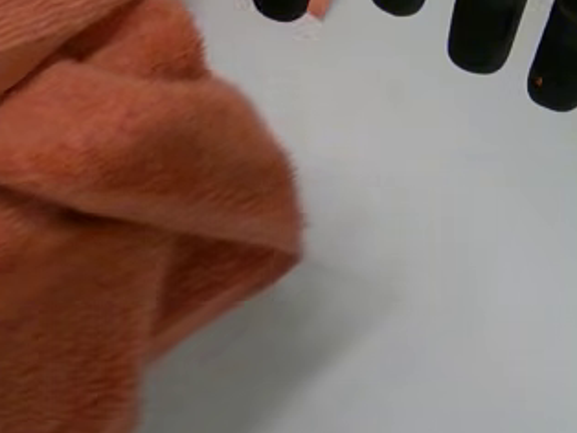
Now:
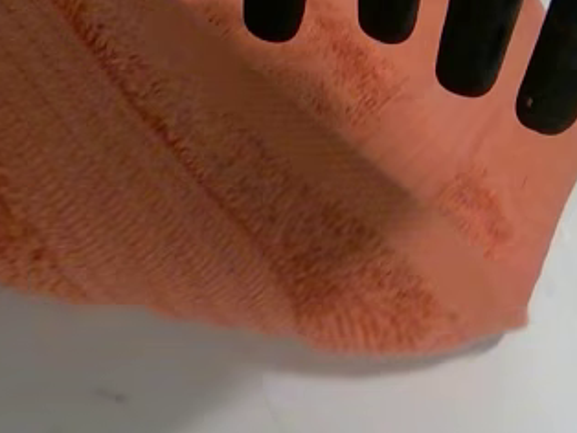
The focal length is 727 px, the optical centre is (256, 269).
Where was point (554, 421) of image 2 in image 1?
out of view
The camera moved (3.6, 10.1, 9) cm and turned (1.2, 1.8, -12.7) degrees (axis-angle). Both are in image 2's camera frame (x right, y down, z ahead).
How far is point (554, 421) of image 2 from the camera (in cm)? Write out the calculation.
In image 1: out of view, so can't triangulate
Estimated depth ≈ 21.7 cm
